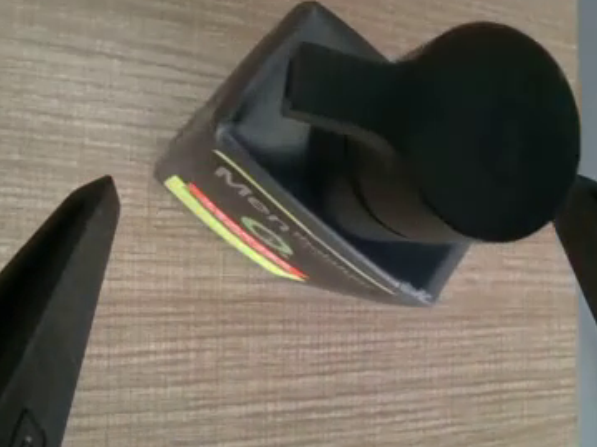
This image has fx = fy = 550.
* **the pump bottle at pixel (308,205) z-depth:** 0.117 metres.
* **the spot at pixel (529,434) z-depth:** 0.246 metres.
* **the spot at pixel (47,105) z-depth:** 0.171 metres.
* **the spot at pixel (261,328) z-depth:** 0.198 metres.
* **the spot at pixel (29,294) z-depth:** 0.085 metres.
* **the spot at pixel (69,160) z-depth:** 0.173 metres.
